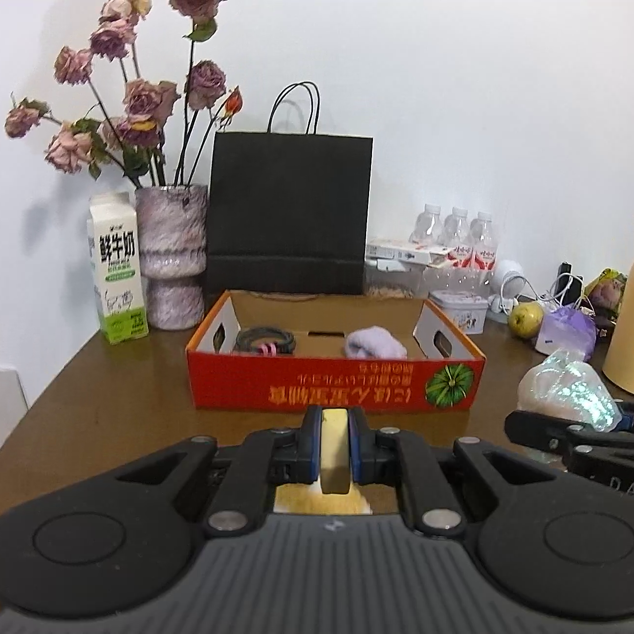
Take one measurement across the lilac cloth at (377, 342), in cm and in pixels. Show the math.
Actual size: about 7.7 cm
Opposite edges: (345, 342), (400, 342)
Apparent size = 400 - 345 = 55 px
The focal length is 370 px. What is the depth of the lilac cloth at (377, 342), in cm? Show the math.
Depth = focal length * actual size / apparent size = 370 * 7.7 / 55 = 51.8 cm
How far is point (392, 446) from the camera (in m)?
0.10
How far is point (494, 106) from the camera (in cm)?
62.4
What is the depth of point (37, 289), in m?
0.60
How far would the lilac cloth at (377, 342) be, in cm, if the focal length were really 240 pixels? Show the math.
Depth = focal length * actual size / apparent size = 240 * 7.7 / 55 = 33.6 cm
